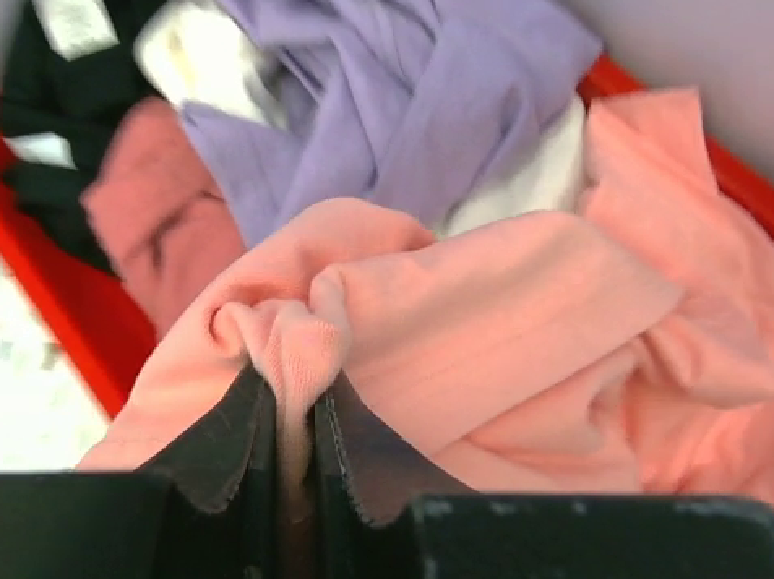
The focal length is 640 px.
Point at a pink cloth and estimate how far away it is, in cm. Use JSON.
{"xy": [607, 347], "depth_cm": 18.1}
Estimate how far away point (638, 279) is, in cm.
18.8
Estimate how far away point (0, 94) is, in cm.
34.9
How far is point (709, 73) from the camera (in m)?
0.270
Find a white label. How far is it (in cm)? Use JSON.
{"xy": [70, 7], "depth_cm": 32.6}
